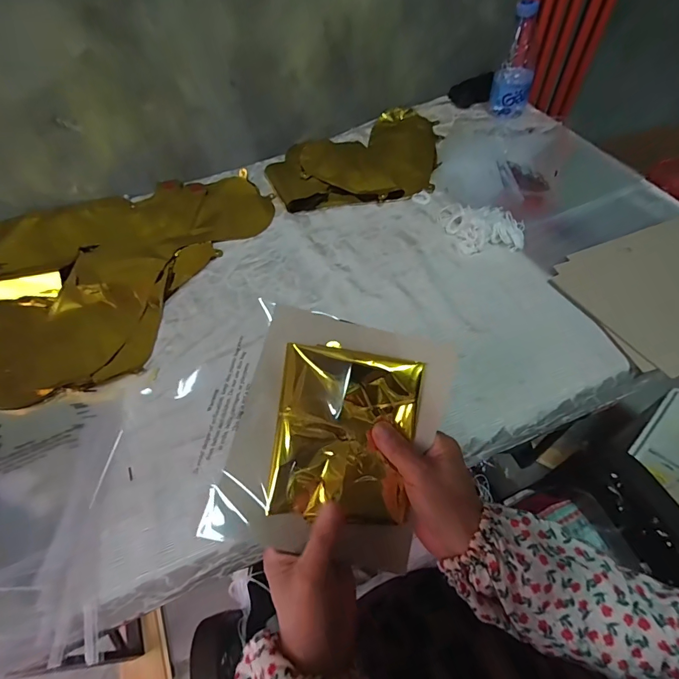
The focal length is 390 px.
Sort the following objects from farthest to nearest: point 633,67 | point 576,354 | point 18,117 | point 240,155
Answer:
point 633,67
point 240,155
point 18,117
point 576,354

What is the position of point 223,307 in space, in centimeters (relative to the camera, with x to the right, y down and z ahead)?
(-15.6, -4.2, 52.7)

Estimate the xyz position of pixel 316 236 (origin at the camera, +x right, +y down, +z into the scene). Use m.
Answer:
(-0.035, -0.154, 0.589)

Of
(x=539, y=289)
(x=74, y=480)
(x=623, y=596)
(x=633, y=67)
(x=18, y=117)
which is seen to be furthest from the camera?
(x=633, y=67)

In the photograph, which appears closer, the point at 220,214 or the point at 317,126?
the point at 220,214

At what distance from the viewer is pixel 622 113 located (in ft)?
3.42

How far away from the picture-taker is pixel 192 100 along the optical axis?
0.59 m

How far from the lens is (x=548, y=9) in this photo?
0.71m

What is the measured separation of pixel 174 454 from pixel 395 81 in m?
0.70

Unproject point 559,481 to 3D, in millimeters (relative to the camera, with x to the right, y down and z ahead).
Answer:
(318, 206, 570)

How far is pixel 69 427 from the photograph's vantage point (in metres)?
0.43

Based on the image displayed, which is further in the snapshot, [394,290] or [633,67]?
[633,67]

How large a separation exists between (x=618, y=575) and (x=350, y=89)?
75.2 centimetres

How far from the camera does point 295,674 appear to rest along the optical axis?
0.835 ft

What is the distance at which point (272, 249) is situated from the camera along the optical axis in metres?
0.58

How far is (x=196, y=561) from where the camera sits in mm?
340

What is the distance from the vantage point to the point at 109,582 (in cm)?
32.9

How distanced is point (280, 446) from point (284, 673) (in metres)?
0.14

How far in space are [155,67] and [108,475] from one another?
545 millimetres

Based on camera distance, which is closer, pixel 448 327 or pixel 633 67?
pixel 448 327

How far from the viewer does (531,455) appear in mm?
1029

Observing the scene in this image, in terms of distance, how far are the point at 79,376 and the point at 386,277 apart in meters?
0.39

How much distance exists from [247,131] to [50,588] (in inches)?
25.61
